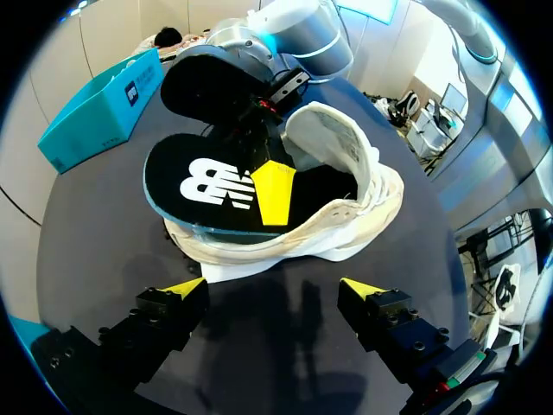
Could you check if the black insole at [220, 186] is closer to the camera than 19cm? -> yes
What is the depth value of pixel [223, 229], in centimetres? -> approximately 9.2cm
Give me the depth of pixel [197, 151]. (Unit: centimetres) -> approximately 9.8cm
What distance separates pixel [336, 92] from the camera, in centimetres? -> approximately 42.0cm
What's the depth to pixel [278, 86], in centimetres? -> approximately 11.9cm
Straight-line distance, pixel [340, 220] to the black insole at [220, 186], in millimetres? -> approximately 87mm
